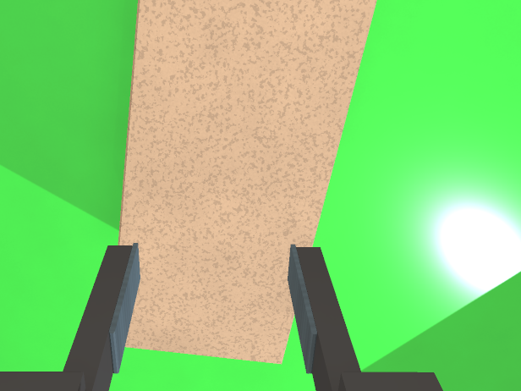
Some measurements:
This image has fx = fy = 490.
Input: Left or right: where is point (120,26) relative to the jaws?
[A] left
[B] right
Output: A
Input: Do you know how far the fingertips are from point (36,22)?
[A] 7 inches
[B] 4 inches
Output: A
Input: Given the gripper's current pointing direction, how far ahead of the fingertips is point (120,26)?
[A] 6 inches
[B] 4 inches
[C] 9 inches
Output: A
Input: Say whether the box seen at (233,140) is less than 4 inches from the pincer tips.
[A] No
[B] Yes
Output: B
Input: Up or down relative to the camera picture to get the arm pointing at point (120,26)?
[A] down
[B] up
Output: B
